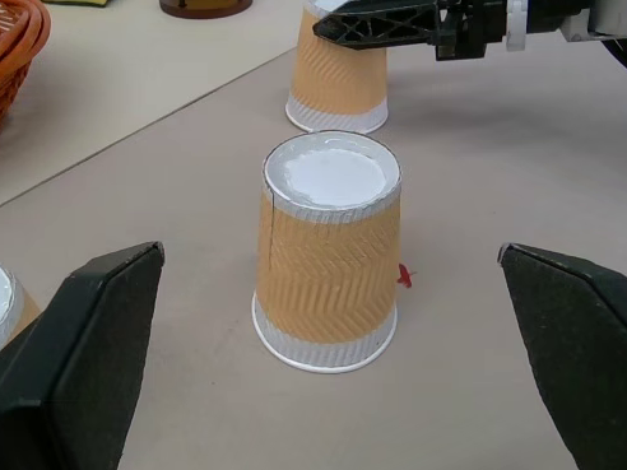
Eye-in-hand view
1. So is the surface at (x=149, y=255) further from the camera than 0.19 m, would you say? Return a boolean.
false
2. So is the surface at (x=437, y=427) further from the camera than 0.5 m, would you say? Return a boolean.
false
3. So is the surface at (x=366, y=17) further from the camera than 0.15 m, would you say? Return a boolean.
true
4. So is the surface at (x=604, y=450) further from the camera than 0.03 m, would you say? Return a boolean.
true
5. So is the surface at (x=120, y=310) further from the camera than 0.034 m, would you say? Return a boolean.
true
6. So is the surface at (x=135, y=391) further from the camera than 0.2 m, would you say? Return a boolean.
false
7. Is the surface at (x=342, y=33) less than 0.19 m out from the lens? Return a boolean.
false
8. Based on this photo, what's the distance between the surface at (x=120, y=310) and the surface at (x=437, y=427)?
Roughly 0.161 m.
